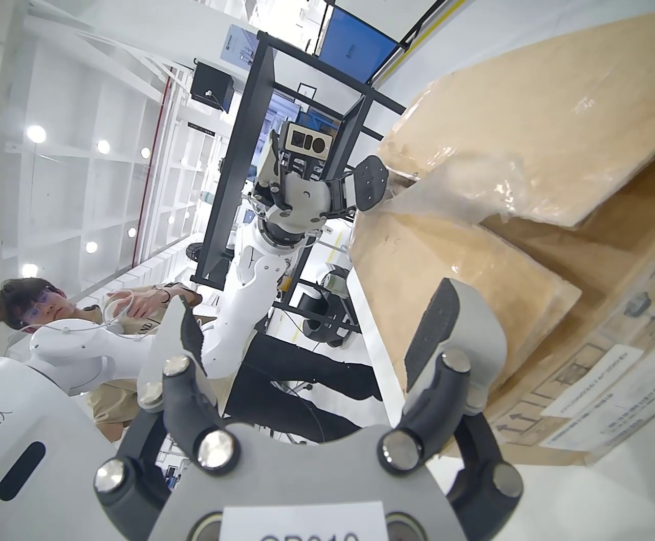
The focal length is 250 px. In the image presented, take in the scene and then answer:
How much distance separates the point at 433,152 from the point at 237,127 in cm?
71.0

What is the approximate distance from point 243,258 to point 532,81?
0.38m

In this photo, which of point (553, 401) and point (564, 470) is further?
point (564, 470)

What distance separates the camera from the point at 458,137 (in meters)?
0.19

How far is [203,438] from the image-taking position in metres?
0.06

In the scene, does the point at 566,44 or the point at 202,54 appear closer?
the point at 566,44

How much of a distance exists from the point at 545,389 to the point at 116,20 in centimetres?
542.2

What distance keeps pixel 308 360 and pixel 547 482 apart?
0.89 m

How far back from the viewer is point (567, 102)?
118mm

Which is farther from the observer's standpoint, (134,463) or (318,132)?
(318,132)

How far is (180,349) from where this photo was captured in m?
0.08

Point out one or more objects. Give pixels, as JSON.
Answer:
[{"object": "white label", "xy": [598, 404]}]

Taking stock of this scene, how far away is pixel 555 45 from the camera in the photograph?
136mm

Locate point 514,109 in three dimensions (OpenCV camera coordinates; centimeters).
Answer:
(12.5, -10.4, 15.0)

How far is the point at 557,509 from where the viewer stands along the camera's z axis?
181 mm

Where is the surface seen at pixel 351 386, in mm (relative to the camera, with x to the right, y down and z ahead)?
(126, 499, 1055)

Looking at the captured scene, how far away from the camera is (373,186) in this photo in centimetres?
25.9

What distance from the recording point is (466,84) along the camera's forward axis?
8.53 inches
